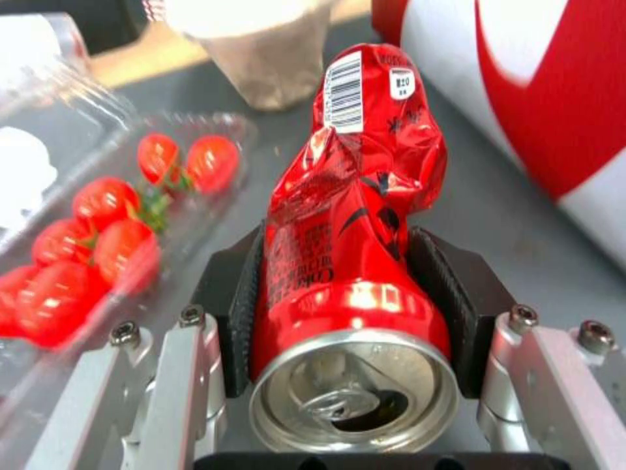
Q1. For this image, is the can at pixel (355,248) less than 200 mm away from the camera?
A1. yes

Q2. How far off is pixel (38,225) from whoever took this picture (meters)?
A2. 0.197 m.

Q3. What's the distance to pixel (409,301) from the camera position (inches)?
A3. It's 3.2 in away.

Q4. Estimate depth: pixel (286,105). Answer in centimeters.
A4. About 27.2 cm from the camera.

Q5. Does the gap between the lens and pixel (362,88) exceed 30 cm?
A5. no

